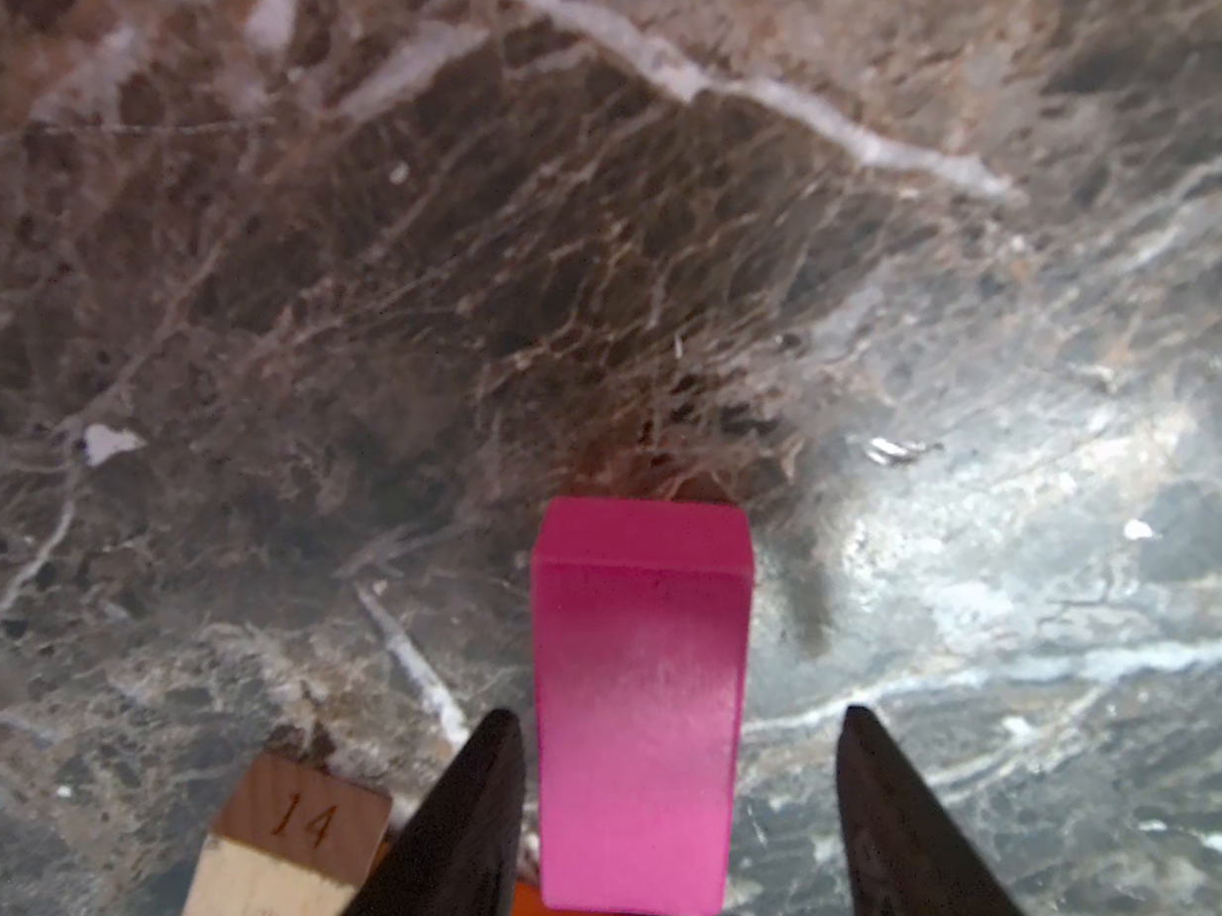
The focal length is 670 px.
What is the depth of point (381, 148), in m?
0.083
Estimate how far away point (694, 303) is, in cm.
8.9
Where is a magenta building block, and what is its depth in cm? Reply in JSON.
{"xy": [640, 570], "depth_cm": 8.5}
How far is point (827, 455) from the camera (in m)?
0.095
